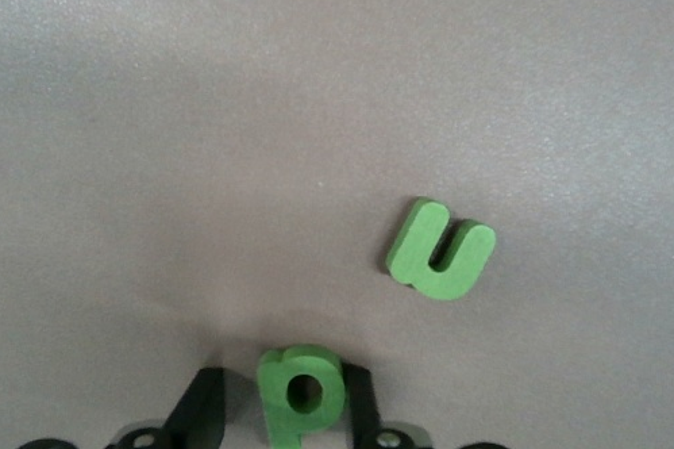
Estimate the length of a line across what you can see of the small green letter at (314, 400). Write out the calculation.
Physical size ~ 2.3 cm
Edge pixels: (264, 410), (345, 395)
Size in pixels = sqrt((345 - 264)**2 + (410 - 395)**2) = 82 px
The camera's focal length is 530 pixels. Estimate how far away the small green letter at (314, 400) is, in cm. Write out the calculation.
Depth = focal length * physical size / size in pixels = 530 * 2.3 / 82 = 14.9 cm
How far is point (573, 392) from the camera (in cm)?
15.6
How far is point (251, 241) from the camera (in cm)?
14.8
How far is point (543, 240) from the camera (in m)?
0.148
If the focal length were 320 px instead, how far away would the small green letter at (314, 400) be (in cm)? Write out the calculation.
Depth = focal length * physical size / size in pixels = 320 * 2.3 / 82 = 9.0 cm
